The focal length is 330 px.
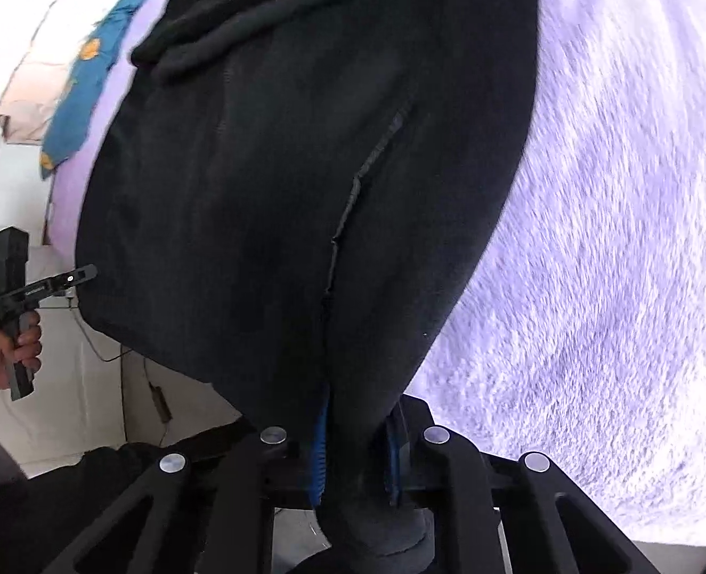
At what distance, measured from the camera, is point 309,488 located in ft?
0.201

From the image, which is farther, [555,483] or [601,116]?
[601,116]

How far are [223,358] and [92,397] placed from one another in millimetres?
1548

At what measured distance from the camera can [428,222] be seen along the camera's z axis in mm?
109

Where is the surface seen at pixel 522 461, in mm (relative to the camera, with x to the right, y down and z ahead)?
(40, 41, 62)

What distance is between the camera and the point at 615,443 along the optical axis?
0.105 m

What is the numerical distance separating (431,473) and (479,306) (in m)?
0.094

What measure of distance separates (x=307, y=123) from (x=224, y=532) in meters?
0.184

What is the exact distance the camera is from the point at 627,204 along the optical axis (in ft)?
0.345

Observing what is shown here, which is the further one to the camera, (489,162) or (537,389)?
(537,389)

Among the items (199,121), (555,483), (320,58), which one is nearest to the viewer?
(555,483)

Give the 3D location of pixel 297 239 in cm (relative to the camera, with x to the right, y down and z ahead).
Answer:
(-3.0, -2.5, 17.3)

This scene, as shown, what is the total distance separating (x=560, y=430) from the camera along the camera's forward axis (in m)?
0.123

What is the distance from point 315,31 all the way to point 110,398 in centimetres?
172.1

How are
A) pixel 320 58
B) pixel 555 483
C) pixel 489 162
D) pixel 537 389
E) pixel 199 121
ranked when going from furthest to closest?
pixel 199 121 → pixel 320 58 → pixel 537 389 → pixel 489 162 → pixel 555 483

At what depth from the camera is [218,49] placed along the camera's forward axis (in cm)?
22.4

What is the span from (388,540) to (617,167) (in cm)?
17.6

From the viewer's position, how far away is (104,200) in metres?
0.303

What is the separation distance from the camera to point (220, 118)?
0.225 m

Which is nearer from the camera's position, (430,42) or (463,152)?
(463,152)

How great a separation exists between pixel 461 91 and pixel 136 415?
5.695ft

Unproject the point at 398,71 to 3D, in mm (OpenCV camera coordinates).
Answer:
(23, -110, 141)

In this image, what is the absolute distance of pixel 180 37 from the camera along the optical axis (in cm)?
24.2
